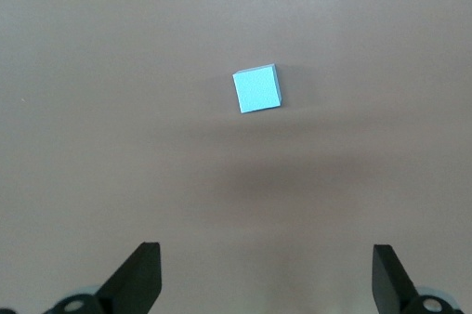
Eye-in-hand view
**Question:** How much further along its pointing direction must the tool tip go to reach the level of the blue block at <257, 87>? Reply in plain English.
**Answer:** Still 39.8cm.

**Question:** Is the tool tip left of the blue block at <257, 87>? Answer yes or no.
**Answer:** No.

